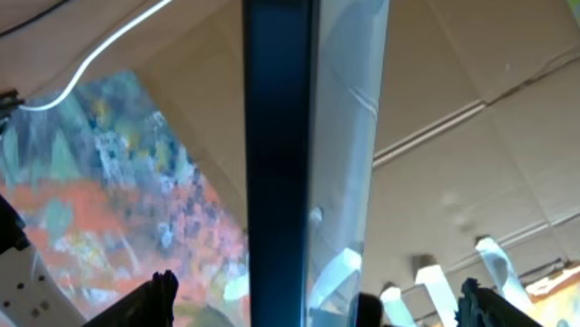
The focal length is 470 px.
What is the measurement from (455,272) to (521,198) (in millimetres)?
228

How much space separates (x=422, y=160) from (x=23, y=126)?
89.4 cm

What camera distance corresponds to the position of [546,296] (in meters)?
1.021

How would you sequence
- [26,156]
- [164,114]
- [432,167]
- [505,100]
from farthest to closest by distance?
[26,156] → [164,114] → [432,167] → [505,100]

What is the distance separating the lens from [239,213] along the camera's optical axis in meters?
1.113

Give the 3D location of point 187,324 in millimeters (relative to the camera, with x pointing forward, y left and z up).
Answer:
(1247, 260, -414)

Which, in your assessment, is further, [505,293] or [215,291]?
[215,291]

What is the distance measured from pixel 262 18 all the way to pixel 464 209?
102.1 centimetres

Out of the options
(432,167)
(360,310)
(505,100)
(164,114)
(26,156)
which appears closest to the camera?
(360,310)

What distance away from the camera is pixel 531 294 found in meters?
1.029

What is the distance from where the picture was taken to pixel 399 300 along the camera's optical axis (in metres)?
1.106

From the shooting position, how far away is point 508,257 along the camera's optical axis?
1018 mm

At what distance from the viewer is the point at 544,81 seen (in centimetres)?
88.1

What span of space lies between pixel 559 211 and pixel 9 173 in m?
1.251

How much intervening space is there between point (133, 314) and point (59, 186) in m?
1.177

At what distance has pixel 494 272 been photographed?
3.406 feet

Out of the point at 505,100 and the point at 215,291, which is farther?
the point at 215,291

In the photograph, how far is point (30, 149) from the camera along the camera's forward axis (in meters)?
1.113

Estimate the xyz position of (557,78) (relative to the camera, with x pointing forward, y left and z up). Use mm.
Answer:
(875, -527, 167)

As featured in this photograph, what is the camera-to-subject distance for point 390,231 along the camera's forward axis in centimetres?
104.8

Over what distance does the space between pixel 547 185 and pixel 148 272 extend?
95.3cm

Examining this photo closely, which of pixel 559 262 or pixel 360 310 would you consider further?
pixel 559 262

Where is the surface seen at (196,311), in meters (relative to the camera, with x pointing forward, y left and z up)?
(1.229, 0.235, -0.375)
